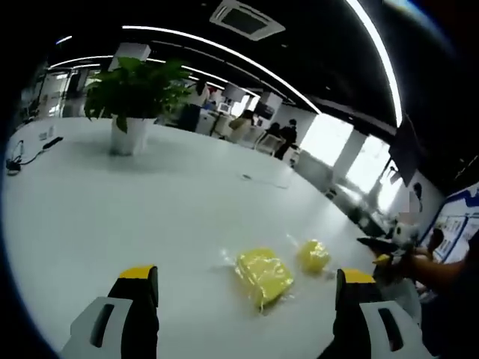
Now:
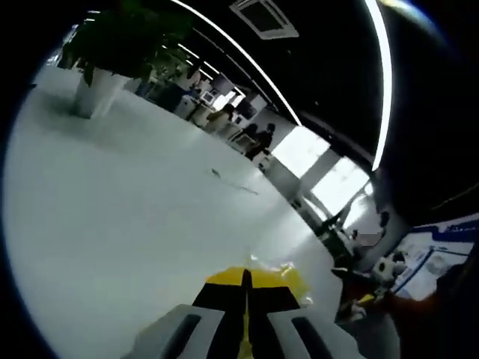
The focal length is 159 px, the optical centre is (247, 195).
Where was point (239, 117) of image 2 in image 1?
[259, 119]
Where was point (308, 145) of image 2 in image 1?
[334, 130]
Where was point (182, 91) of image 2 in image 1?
[198, 108]
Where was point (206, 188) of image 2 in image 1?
[242, 190]
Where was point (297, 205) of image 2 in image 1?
[333, 193]
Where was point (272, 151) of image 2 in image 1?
[299, 144]
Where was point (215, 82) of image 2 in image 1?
[226, 92]
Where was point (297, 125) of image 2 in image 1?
[317, 113]
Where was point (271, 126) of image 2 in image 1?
[292, 121]
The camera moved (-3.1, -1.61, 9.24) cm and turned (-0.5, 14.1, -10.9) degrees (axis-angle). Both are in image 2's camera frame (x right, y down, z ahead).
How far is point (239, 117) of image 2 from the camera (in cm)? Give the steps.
Match in image 1: (259, 119)
Lens distortion: too large to triangulate
Depth ≈ 355.2 cm
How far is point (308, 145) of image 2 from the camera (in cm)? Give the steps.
Match in image 1: (334, 130)
Lens distortion: too large to triangulate
Depth ≈ 511.6 cm
